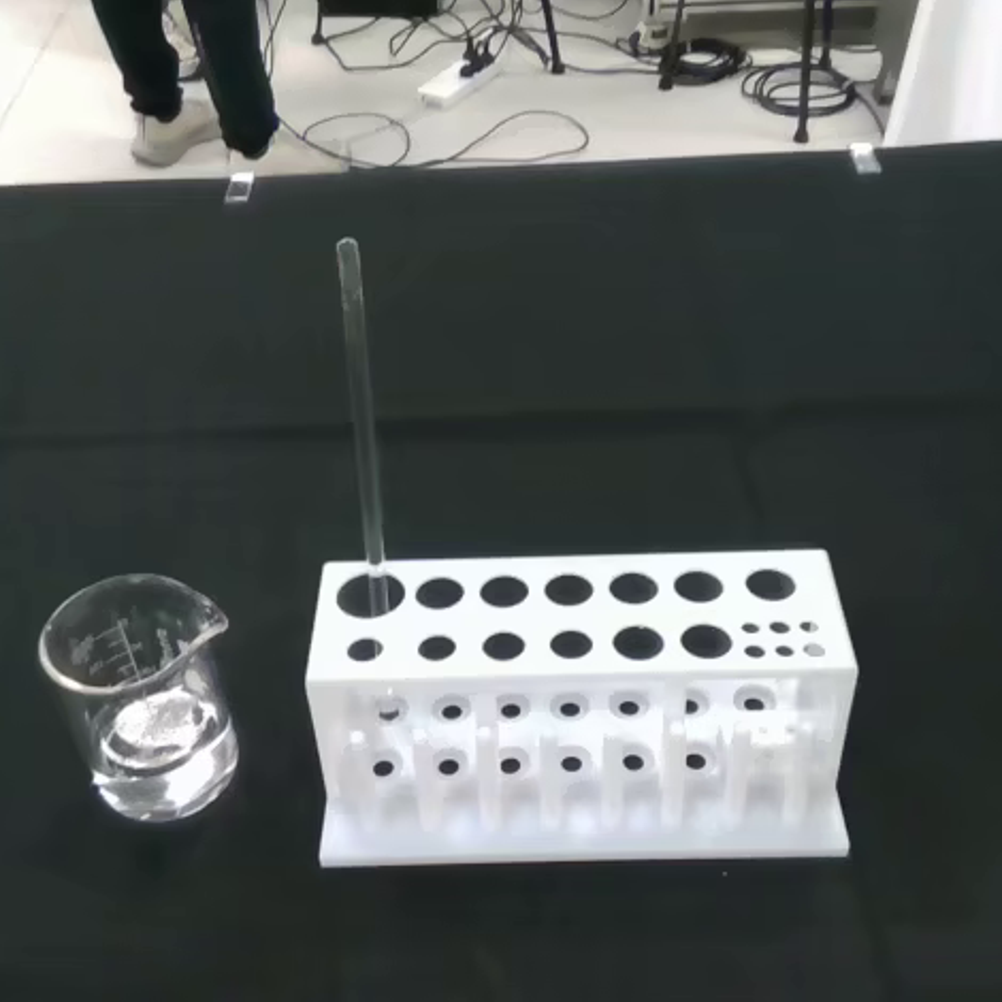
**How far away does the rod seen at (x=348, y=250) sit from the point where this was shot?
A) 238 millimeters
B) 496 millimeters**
B

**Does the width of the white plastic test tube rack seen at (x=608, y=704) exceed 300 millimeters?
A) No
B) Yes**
A

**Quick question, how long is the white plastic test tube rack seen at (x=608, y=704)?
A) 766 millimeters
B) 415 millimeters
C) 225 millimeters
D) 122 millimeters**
C

